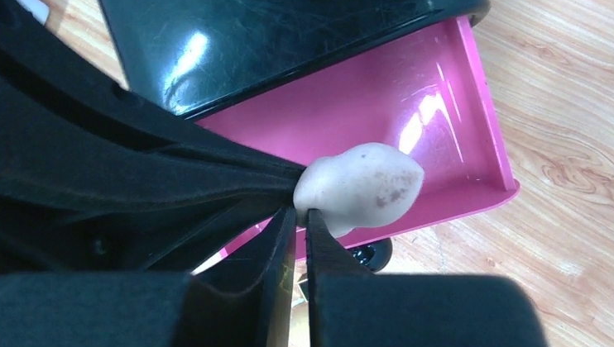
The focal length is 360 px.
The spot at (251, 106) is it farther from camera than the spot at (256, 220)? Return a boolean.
true
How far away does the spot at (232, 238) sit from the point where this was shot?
Its depth is about 14.5 cm.
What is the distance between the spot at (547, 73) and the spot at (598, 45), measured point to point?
Just about 4.2 cm.
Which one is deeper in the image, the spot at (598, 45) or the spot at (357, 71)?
The more distant is the spot at (598, 45).
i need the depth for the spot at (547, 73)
It's about 29.7 cm away.
